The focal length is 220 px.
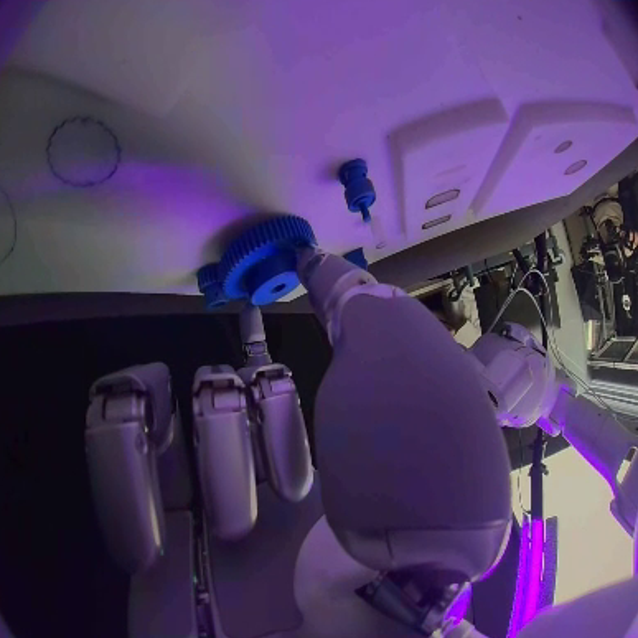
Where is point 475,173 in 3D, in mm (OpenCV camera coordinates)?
(90, -69, 101)

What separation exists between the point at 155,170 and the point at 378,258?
21.8 cm

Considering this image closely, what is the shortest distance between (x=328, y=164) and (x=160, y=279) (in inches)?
4.52

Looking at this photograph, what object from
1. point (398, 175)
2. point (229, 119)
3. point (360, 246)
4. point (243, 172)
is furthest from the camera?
point (360, 246)

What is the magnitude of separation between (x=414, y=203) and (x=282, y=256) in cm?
8.4

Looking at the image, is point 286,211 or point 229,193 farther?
point 286,211

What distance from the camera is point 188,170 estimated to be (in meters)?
0.065

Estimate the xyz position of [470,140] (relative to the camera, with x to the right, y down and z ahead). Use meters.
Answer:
(0.067, -0.065, 0.075)

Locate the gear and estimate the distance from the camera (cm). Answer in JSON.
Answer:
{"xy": [267, 261], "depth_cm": 11.8}

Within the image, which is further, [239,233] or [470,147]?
[239,233]

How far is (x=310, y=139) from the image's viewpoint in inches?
2.89

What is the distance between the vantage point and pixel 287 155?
7.8cm

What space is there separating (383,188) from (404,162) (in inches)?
1.22

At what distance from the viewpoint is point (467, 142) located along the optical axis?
7.6 cm

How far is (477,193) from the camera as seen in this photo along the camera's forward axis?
0.126 m

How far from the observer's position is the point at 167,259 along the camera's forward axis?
106 mm

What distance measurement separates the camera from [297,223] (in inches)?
4.63

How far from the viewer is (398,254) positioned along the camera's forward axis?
10.15 inches
